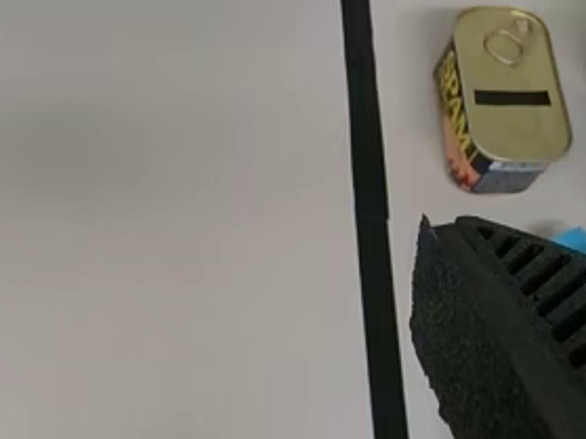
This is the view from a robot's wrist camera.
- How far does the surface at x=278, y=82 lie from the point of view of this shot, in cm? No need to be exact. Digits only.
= 51
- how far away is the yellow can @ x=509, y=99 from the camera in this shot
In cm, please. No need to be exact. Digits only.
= 47
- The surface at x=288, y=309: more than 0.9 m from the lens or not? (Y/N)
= N
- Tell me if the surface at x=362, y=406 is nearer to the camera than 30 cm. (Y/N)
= N
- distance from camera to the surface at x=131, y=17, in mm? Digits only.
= 517
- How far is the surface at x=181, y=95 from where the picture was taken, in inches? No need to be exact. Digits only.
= 20
